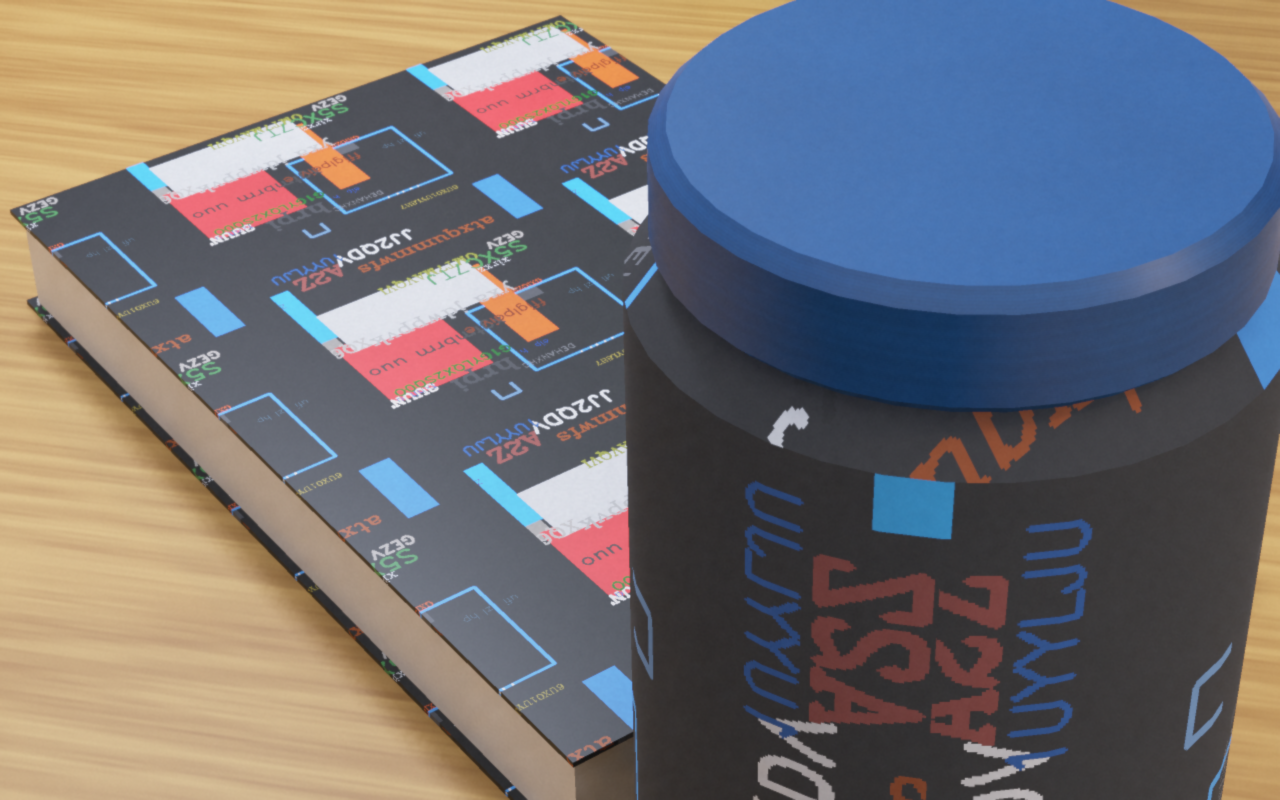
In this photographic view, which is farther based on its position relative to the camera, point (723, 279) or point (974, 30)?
point (974, 30)

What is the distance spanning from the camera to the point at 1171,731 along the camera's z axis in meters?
0.289

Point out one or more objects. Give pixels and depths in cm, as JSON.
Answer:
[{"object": "jar", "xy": [949, 406], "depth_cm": 25.6}]

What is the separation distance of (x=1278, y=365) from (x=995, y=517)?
1.44 inches

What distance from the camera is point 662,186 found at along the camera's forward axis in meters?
0.269

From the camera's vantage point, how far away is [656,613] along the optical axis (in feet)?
0.972

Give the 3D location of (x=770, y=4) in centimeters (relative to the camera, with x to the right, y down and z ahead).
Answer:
(2.8, -8.4, 56.2)

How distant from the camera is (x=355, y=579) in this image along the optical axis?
0.394 metres

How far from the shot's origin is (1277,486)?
426 mm

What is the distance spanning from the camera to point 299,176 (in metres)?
0.470

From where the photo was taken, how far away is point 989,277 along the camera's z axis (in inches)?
9.89

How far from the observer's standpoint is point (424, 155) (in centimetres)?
47.5

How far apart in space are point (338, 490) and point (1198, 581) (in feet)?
0.520

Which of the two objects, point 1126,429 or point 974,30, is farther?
point 974,30

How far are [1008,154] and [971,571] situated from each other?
43mm

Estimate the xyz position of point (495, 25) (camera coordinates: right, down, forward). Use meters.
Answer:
(-0.031, -0.079, 0.557)

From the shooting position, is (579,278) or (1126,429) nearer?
(1126,429)

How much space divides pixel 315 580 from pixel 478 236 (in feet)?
0.247
